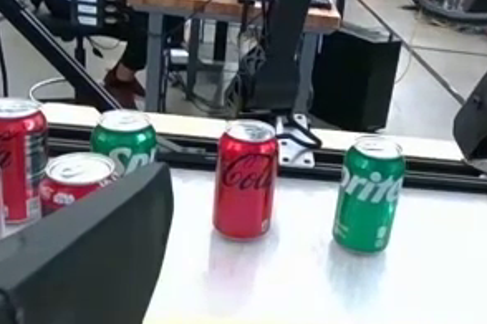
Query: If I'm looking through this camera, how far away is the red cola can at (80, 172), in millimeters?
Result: 454mm
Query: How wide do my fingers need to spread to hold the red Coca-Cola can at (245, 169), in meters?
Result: 0.061m
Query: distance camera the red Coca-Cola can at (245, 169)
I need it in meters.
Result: 0.567m
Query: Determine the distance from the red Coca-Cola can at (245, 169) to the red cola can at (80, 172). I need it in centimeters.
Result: 17.0cm
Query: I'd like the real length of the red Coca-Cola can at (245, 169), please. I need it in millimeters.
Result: 131mm
